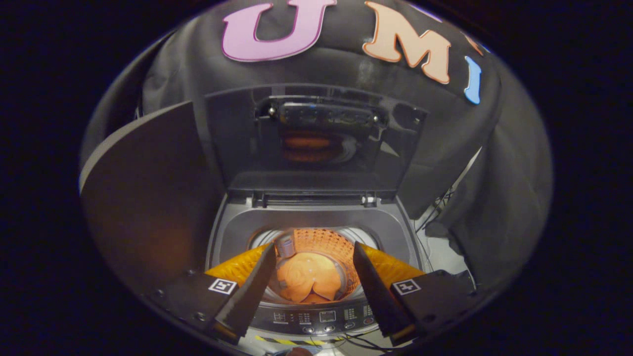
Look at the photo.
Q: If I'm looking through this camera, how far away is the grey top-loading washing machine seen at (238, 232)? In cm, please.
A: 28.1 centimeters.
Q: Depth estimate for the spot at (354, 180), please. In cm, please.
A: I'd say 30.0 centimeters.
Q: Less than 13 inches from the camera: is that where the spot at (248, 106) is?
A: Yep.
